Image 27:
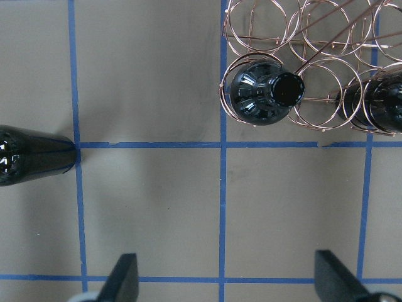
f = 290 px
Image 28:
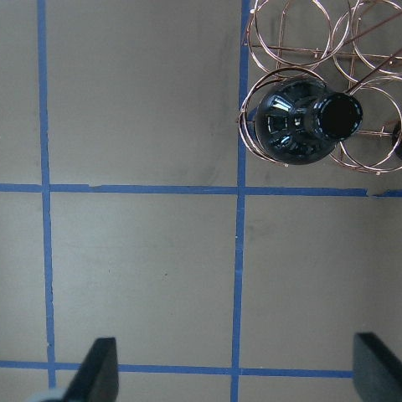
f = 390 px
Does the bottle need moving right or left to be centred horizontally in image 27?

left

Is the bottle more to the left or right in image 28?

right

